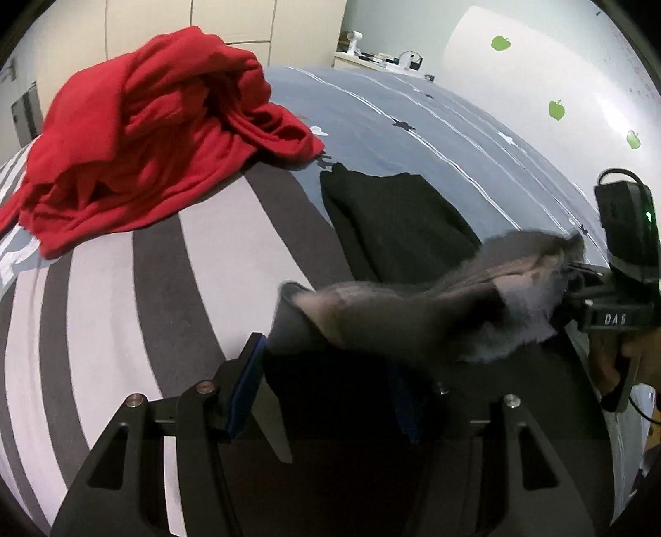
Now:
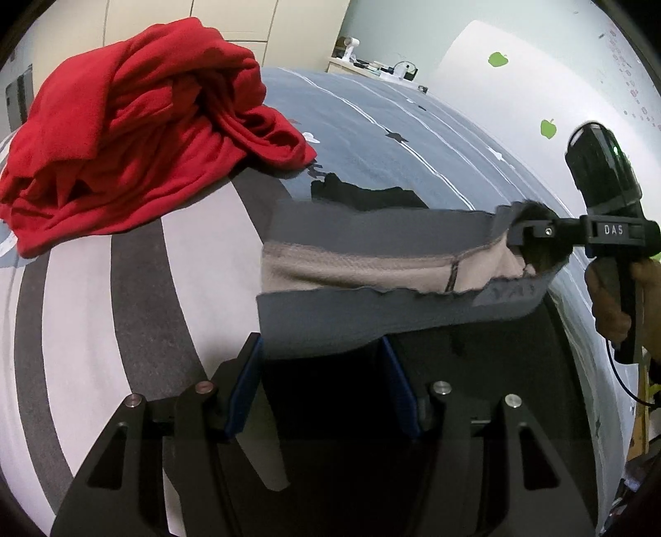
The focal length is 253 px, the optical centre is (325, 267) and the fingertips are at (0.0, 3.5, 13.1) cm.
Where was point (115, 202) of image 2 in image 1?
[134, 201]
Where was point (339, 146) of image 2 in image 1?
[348, 138]
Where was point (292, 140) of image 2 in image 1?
[300, 134]
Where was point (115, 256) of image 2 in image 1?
[137, 249]
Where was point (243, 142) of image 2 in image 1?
[253, 138]
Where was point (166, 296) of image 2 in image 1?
[185, 282]
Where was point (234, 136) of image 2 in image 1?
[244, 134]
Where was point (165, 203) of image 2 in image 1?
[182, 199]
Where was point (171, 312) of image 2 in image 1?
[190, 297]
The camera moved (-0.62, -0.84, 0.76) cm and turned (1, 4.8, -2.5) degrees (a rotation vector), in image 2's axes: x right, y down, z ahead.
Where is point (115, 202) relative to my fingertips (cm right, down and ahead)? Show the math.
In image 1: (134, 201)
Lens distortion: too large to triangulate
Estimated depth ≈ 11.8 cm
Right of the camera ≈ -13.7 cm
Down from the camera ≈ -4.2 cm
Offset = (right, down, depth) − fingertips = (-13.7, -4.2, 11.8) − (0.0, 3.5, 13.1) = (-13.7, -7.7, -1.3) cm
If I closed now, would that point be between the fingertips? no
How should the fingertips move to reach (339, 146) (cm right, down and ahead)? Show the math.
In image 1: (348, 138)
Lens distortion: small
With the camera's turn undone = (348, 138) rotated by (-1, -4.8, 2.5) degrees = (332, 145)
Shift in x = 332 − 339 = -7 px, too small to triangulate
Estimated depth ≈ 27.3 cm
Right of the camera ≈ 1.7 cm
Down from the camera ≈ -14.2 cm
Offset = (right, down, depth) − fingertips = (1.7, -14.2, 27.3) − (0.0, 3.5, 13.1) = (1.7, -17.7, 14.2) cm
If I closed now, would that point be between the fingertips? no
